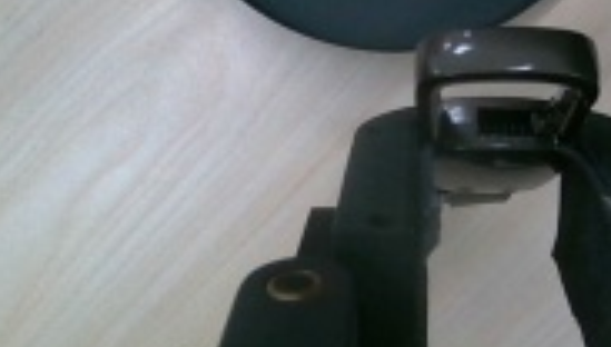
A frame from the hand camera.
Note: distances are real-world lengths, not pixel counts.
<question>For the log: distance between the spot at pixel (18, 331) and the spot at pixel (242, 128)?</question>
<answer>approximately 10.6 centimeters</answer>
<question>What's the depth of the spot at pixel (105, 241) in this frame?</question>
<answer>approximately 26.8 centimeters</answer>
<question>How much distance separates the camera from the spot at pixel (115, 328)?</question>
<answer>approximately 27.2 centimeters</answer>
<question>Which is the closer of the two, the spot at pixel (519, 108) or the spot at pixel (18, 331)?</question>
<answer>the spot at pixel (519, 108)</answer>
